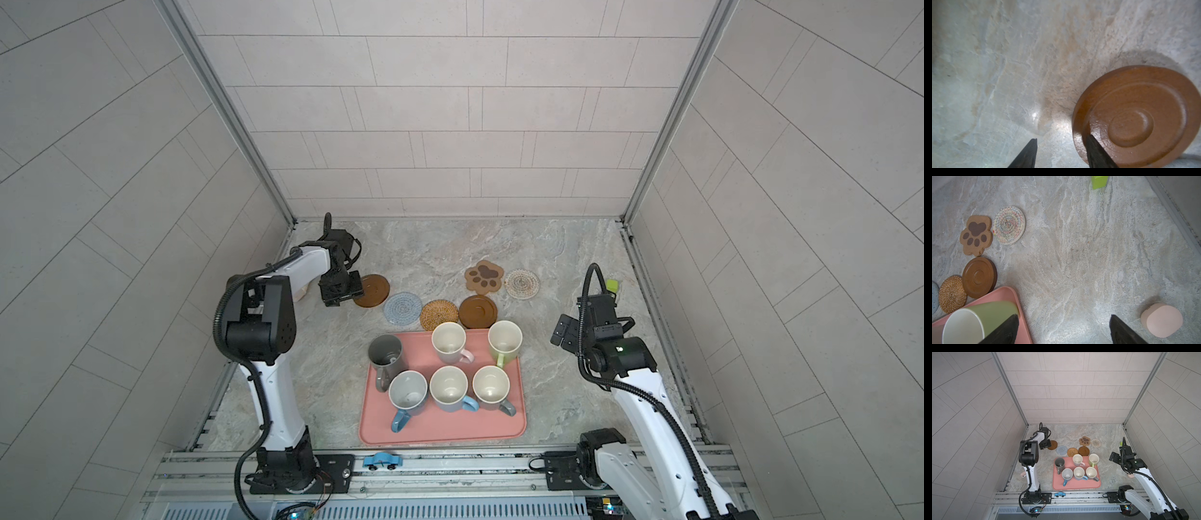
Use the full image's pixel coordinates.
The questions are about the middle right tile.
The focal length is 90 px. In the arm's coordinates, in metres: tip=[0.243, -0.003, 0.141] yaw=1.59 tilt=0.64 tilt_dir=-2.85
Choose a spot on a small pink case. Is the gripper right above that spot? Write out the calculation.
Small pink case: pixel (1161, 320)
Going straight down, the gripper lands at: (1074, 296)
Error right in the image ≈ 0.159 m
Error up in the image ≈ -0.029 m
Image right, in the arm's axes = (cos(yaw), sin(yaw)) = (cos(1.59), sin(1.59)) = (-0.019, 1.000)
Image up, in the arm's axes = (-sin(yaw), cos(yaw)) = (-1.000, -0.019)
Move = error right × image right + error up × image up = 0.159 × (-0.019, 1.000) + (-0.029) × (-1.000, -0.019) = (0.026, 0.160) m
Target = tip + move = (0.243, -0.003) + (0.026, 0.160) = (0.269, 0.157) m
Distance to move = √(0.026² + 0.160²) = 0.162 m
Lined up (within 0.02 m)? 0.162 ≥ 0.02, so no
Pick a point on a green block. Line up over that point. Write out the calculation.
Green block: pixel (1099, 182)
Going straight down, the gripper lands at: (1074, 296)
Error right in the image ≈ 0.064 m
Error up in the image ≈ 0.252 m
Image right, in the arm's axes = (cos(yaw), sin(yaw)) = (cos(1.59), sin(1.59)) = (-0.019, 1.000)
Image up, in the arm's axes = (-sin(yaw), cos(yaw)) = (-1.000, -0.019)
Move = error right × image right + error up × image up = 0.064 × (-0.019, 1.000) + 0.252 × (-1.000, -0.019) = (-0.253, 0.059) m
Target = tip + move = (0.243, -0.003) + (-0.253, 0.059) = (-0.010, 0.056) m
Distance to move = √((-0.253)² + 0.059²) = 0.260 m
Already lined up (within 0.02 m)? 0.260 ≥ 0.02, so no
